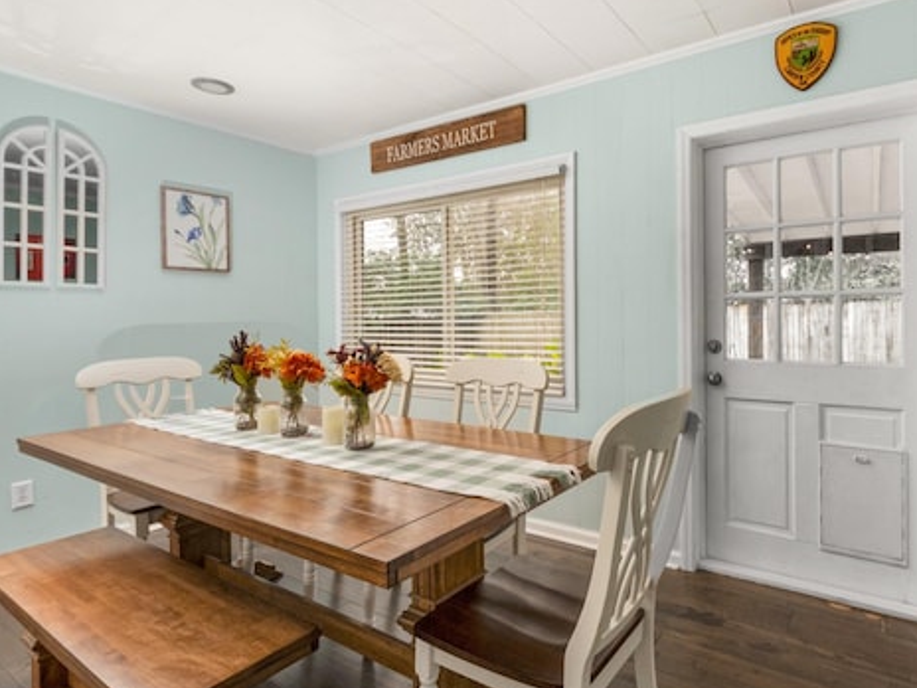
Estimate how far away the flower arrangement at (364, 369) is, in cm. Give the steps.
Endpoints: (330, 377), (401, 376)
Real size ≈ 21.1 cm
Size in the image = √((401 − 330)² + (377 − 376)²) = 71 px
Focal length ≈ 610 px
Distance = focal length × real size / size in the image = 610 × 21.1 / 71 = 181.3 cm
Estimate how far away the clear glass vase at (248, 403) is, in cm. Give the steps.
Endpoints: (248, 383), (245, 430)
Real size ≈ 17.3 cm
Size in the image = √((248 − 245)² + (430 − 383)²) = 47 px
Distance = focal length × real size / size in the image = 610 × 17.3 / 47 = 224.5 cm
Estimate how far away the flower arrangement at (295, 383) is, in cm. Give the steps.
Endpoints: (283, 342), (300, 436)
Real size ≈ 31.1 cm
Size in the image = √((300 − 283)² + (436 − 342)²) = 96 px
Distance = focal length × real size / size in the image = 610 × 31.1 / 96 = 197.6 cm
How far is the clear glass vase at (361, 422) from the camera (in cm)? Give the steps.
Endpoints: (360, 394), (359, 450)
Real size ≈ 17.2 cm
Size in the image = √((360 − 359)² + (450 − 394)²) = 56 px
Distance = focal length × real size / size in the image = 610 × 17.2 / 56 = 187.4 cm
